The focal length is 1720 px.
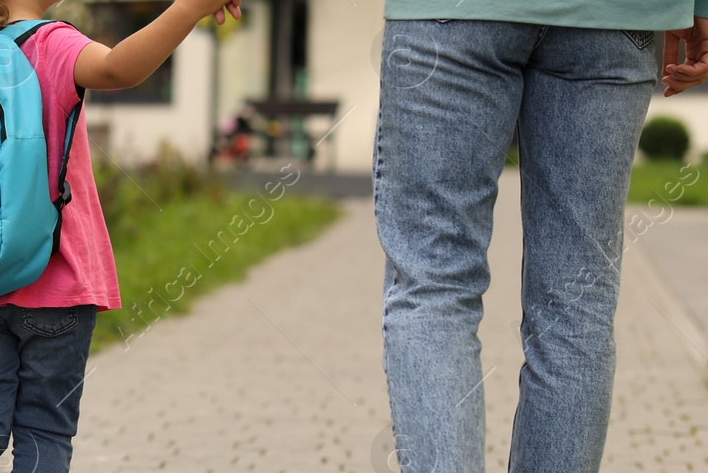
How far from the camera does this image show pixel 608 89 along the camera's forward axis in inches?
126

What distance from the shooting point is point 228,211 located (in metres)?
13.8

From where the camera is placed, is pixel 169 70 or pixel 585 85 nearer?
pixel 585 85

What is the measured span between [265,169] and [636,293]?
1328 cm

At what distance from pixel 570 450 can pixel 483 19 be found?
807mm

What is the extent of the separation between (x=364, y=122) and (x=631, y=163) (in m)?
23.2

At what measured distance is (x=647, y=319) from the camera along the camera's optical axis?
9.14m

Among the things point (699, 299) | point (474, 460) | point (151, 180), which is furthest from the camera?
point (151, 180)

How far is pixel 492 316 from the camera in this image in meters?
8.91

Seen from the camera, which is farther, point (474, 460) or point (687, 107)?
point (687, 107)

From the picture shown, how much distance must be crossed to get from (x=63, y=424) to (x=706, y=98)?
72.2 feet

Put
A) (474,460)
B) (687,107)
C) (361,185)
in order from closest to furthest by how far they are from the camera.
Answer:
(474,460), (361,185), (687,107)

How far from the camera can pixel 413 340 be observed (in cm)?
312

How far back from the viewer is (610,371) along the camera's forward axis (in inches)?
128

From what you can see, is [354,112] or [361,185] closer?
[361,185]

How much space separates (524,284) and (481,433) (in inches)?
12.0

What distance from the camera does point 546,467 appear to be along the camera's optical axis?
3.21 meters

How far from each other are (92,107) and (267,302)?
19.4 meters

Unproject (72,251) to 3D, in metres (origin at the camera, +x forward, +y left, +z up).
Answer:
(3.48, 0.58, -0.03)

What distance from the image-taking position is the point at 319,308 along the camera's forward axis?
9398 mm

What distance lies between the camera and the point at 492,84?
10.4ft

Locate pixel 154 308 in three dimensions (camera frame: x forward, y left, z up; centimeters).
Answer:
(887, 104, -37)

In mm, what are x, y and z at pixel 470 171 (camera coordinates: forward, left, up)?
(3153, -211, 118)
